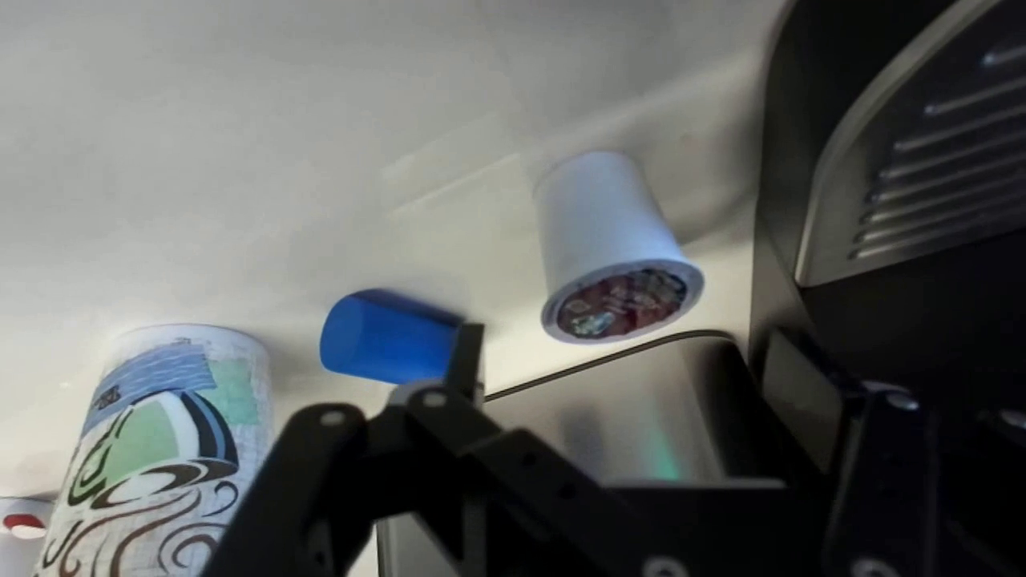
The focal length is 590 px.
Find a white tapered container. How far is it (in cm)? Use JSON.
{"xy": [602, 216], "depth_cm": 16.2}
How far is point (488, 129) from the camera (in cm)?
16.3
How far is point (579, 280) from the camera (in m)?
0.156
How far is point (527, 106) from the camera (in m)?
0.158
